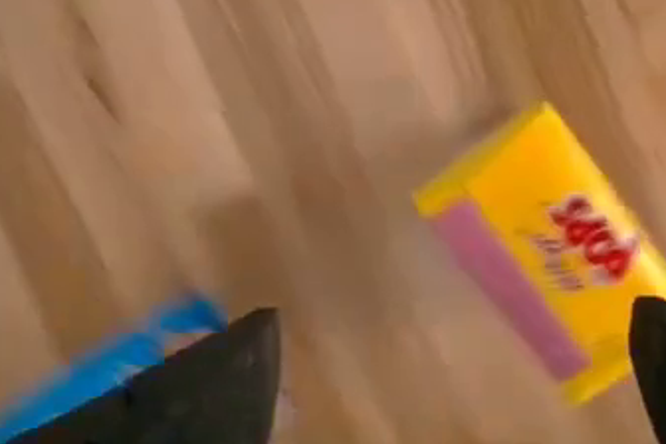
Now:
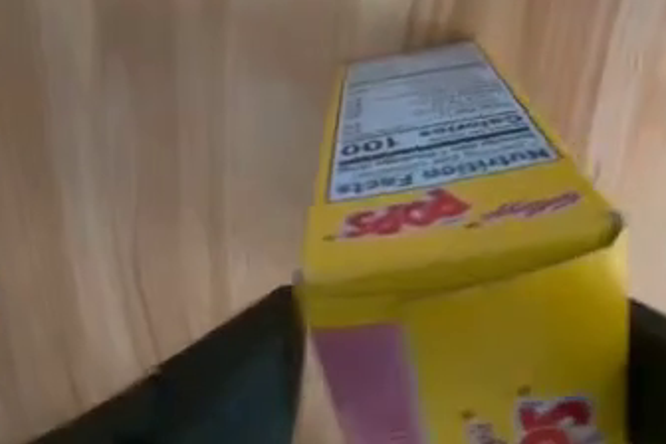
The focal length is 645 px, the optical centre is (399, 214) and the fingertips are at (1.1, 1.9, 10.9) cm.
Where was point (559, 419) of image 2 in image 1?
[574, 210]
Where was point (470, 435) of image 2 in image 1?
[533, 242]
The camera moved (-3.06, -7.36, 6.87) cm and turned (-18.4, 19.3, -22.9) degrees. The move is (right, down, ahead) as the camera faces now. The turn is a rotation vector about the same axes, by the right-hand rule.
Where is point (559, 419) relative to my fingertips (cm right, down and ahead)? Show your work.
Match in image 1: (574, 210)
Lens distortion: small
Corrected for the turn = (574, 210) rotated by (18.4, -19.3, 22.9) degrees = (389, 30)
Shift in y = 30 − 419 = -389 px
Pixels from centre = 30 − 214 = -184 px
Depth = (focal length × move down − pixels from centre × move ahead) ÷ shift = (645 × (-7.36) − (-184) × 6.87) ÷ (-389) = (-4747.2 − (-1264.08)) ÷ (-389) = -3483.12 ÷ (-389) = 9.0 cm
Right of the camera = (x − centre x) × depth ÷ focal length = (559 − 399) × 9.0 ÷ 645 = 2.2 cm
Down from the camera = (y − centre y) × depth ÷ focal length = (419 − 214) × 9.0 ÷ 645 = 2.9 cm
From the fingertips = (right, down, depth) − fingertips = (2.2, 2.9, 9.0) − (1.1, 1.9, 10.9) = (1.1, 1.0, -1.9) cm
Between the fingers? yes
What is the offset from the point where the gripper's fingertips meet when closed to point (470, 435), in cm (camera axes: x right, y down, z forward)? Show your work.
Match in image 1: (533, 242)
Lens distortion: small
Corrected for the turn = (533, 242) rotated by (18.4, -19.3, 22.9) degrees = (339, 42)
Shift in y = 42 − 435 = -393 px
Pixels from centre = 42 − 214 = -172 px
Depth = (focal length × move down − pixels from centre × move ahead) ÷ shift = (645 × (-7.36) − (-172) × 6.87) ÷ (-393) = (-4747.2 − (-1181.64)) ÷ (-393) = -3565.56 ÷ (-393) = 9.1 cm
Right of the camera = (x − centre x) × depth ÷ focal length = (470 − 399) × 9.1 ÷ 645 = 1.0 cm
Down from the camera = (y − centre y) × depth ÷ focal length = (435 − 214) × 9.1 ÷ 645 = 3.1 cm
From the fingertips = (right, down, depth) − fingertips = (1.0, 3.1, 9.1) − (1.1, 1.9, 10.9) = (-0.1, 1.2, -1.8) cm
Between the fingers? yes
